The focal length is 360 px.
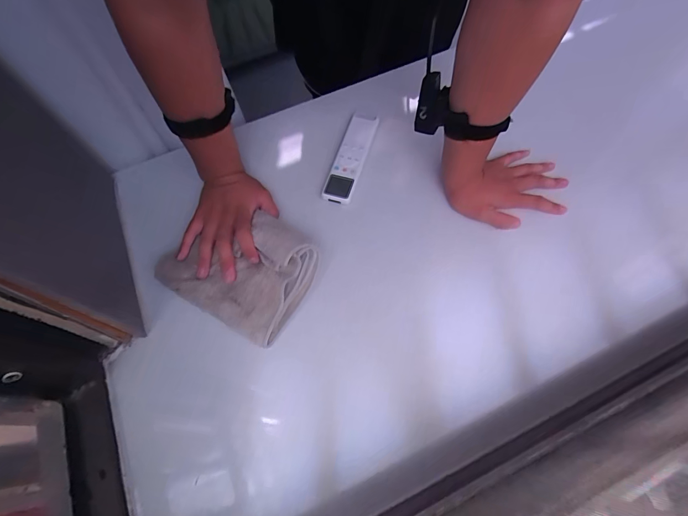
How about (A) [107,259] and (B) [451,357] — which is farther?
(A) [107,259]

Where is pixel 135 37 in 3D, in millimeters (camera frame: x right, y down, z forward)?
(-195, -206, 337)

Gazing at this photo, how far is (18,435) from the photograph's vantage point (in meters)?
0.544

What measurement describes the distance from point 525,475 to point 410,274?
0.263m

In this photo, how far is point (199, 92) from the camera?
401 millimetres

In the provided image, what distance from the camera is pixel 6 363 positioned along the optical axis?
47.2 centimetres

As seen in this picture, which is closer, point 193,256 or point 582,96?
point 193,256

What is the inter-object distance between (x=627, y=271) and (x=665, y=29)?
105.8cm

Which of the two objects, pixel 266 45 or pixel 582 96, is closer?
pixel 266 45

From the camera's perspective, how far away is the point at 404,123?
61.9cm

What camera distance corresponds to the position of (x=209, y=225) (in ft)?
1.621

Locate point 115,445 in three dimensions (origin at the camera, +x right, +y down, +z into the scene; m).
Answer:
(-0.260, 0.213, 0.410)

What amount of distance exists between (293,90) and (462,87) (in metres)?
1.173

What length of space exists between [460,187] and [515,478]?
1.117ft

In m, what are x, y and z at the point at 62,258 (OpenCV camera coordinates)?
(-0.413, 0.000, 0.528)

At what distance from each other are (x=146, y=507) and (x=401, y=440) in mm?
283

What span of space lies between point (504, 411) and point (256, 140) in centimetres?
52.8

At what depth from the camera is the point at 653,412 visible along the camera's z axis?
30.6cm

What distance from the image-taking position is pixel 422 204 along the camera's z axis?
552mm

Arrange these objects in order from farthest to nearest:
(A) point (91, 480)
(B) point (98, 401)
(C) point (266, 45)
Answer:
(C) point (266, 45) > (B) point (98, 401) > (A) point (91, 480)

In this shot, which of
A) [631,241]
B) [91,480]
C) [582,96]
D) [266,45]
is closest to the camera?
[91,480]

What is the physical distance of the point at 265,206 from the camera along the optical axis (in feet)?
1.703

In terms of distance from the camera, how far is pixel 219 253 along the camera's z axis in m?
0.485
